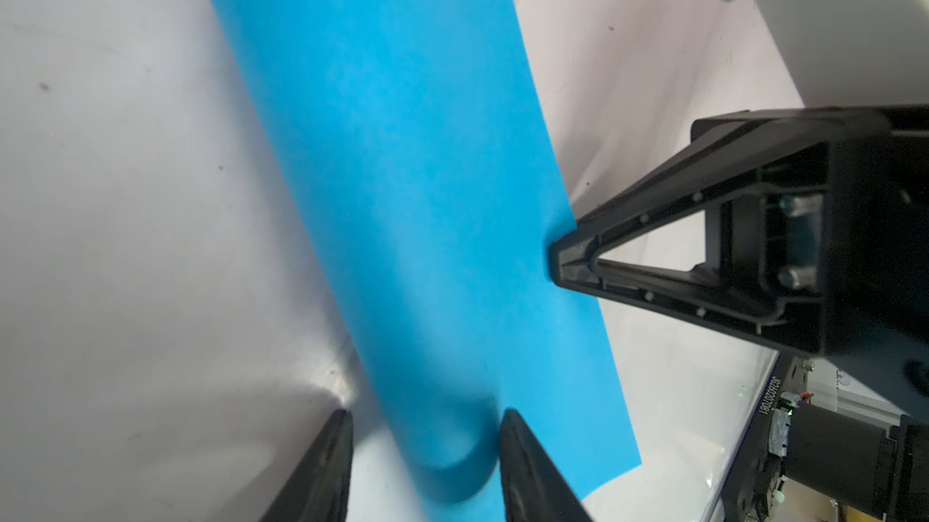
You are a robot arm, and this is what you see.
**how should the end effector move to reach the bright blue paper sheet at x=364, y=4, relative to itself**
I'd say 0.012 m to the left, 0.092 m up and 0.026 m forward.

